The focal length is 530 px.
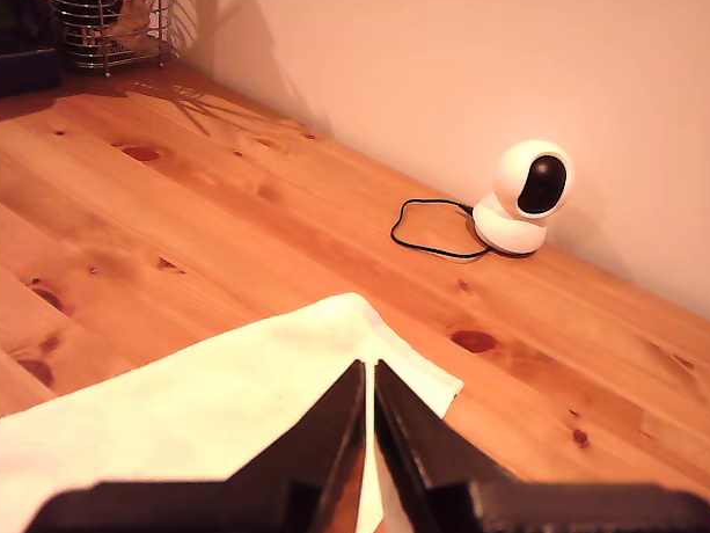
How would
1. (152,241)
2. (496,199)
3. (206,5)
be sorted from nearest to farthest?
(152,241) → (496,199) → (206,5)

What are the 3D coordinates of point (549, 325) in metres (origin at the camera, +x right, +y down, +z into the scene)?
(0.183, 0.055, 0.495)

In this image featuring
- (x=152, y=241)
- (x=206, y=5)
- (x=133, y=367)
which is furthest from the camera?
(x=206, y=5)

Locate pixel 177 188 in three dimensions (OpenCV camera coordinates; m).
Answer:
(-0.184, -0.081, 0.550)

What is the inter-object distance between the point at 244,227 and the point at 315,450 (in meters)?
0.451

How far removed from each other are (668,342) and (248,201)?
442mm

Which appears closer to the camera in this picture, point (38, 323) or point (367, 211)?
point (38, 323)

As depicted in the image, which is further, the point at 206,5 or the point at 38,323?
the point at 206,5

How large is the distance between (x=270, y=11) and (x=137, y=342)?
0.487 m

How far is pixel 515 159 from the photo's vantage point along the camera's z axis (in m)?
0.523

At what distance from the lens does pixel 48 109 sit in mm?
618

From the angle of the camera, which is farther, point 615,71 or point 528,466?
point 615,71

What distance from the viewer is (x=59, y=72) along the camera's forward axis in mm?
696

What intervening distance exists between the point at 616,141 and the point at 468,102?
16.1 centimetres

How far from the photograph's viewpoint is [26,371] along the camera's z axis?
0.355 m

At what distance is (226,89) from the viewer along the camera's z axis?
759 millimetres

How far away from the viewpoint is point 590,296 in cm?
54.4

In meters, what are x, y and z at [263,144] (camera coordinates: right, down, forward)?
(-0.114, -0.153, 0.658)

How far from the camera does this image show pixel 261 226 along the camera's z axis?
1.733 ft

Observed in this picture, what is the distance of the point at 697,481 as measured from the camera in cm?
39.1

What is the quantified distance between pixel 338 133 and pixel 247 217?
0.779ft

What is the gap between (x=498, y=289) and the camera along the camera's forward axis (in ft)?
1.717

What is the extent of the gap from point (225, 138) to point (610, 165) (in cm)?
44.0
